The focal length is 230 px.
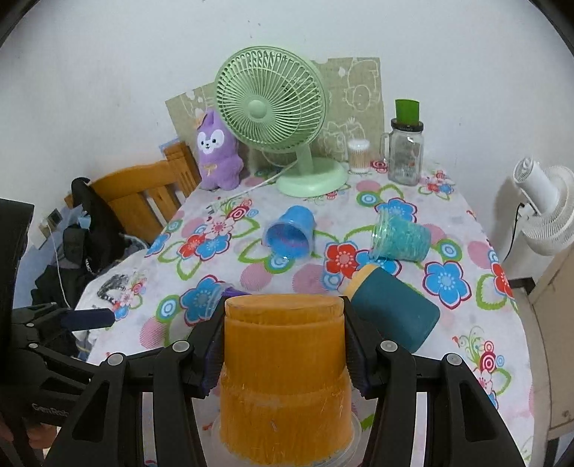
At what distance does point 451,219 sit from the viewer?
1.171 feet

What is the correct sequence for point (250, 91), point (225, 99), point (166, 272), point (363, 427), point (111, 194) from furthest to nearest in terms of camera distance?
point (111, 194) > point (166, 272) > point (225, 99) > point (250, 91) > point (363, 427)

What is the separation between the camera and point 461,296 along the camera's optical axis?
0.245 metres

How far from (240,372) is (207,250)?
380 mm

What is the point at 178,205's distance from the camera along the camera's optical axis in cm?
79.1

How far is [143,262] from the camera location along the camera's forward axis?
0.442 meters

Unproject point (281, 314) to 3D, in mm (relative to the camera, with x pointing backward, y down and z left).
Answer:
(-76, 28, 2)

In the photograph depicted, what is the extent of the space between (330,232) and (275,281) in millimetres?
133

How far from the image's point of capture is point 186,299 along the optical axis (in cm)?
34.4

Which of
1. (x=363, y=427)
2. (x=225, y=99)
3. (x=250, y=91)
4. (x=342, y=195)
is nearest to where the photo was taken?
(x=363, y=427)

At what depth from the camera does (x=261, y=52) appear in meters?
0.283

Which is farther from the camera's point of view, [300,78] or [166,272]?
[166,272]

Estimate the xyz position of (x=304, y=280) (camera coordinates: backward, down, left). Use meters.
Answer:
(-0.332, 0.068, -0.025)

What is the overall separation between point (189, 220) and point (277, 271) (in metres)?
0.294

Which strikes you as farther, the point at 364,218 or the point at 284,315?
the point at 364,218

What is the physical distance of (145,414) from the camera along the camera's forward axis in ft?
0.639

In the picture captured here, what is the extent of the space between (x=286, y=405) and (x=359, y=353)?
3.3cm

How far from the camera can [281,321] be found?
0.248 ft

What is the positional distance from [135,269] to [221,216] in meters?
0.380

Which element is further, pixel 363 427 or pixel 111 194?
pixel 111 194

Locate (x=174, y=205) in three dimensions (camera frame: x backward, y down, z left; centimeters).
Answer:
(-77.3, -10.4, 41.4)

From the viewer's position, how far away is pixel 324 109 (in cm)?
33.6

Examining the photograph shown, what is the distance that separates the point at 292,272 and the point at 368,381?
11.29 inches
